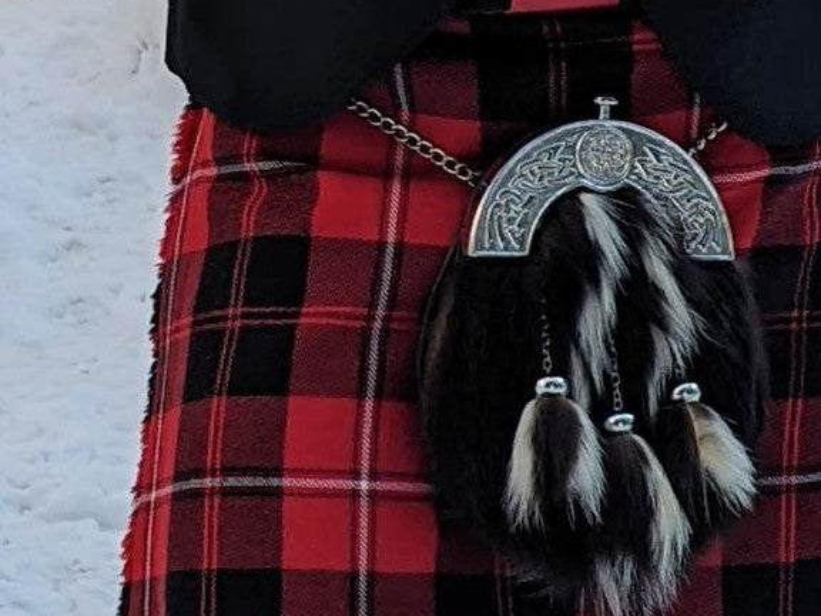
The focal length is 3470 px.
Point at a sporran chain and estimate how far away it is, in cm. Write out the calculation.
Position in the image: (456, 161)
Edges: (347, 107), (727, 129)
Size in pixels = √((727 − 347)² + (129 − 107)²) = 381 px
Real size ≈ 20.4 cm
Depth = focal length × real size / size in pixels = 3470 × 20.4 / 381 = 185.8 cm
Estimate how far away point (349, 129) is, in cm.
185.6
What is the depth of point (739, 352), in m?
1.869
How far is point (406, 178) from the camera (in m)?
1.863
